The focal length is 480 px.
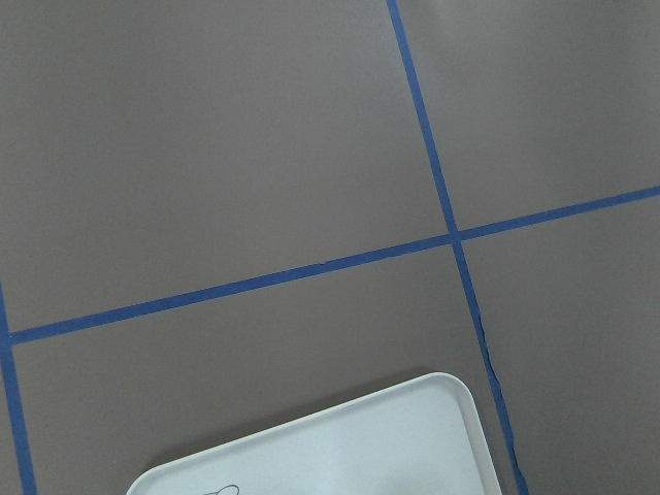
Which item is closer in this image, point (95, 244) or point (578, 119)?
point (95, 244)

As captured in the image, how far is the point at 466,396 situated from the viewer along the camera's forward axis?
1.435ft

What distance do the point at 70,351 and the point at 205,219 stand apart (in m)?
0.15

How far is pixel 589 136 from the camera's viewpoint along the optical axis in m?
0.51

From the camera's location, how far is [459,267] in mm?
464

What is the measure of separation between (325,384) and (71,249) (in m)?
0.24

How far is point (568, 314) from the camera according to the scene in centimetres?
47.8

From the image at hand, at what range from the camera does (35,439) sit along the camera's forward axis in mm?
378

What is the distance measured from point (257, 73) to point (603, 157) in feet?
1.22

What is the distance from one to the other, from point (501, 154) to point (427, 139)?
0.263 feet

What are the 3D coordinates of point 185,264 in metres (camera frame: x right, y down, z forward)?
(-0.127, 0.012, 0.418)

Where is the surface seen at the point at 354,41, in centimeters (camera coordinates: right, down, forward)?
(2.3, -20.7, 47.7)

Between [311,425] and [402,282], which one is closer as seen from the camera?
[311,425]

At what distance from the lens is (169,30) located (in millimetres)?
444

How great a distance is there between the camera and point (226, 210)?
16.96 inches

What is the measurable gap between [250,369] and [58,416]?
15.5 cm

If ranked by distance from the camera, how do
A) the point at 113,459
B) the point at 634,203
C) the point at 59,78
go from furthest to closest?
the point at 634,203, the point at 59,78, the point at 113,459

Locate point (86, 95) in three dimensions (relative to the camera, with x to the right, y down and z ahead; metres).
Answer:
(-0.216, -0.137, 0.422)

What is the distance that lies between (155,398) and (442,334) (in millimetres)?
260

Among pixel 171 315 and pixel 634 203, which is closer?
pixel 171 315

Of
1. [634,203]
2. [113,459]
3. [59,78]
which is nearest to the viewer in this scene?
[113,459]

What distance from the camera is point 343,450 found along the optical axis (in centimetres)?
41.9

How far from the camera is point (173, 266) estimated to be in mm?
416
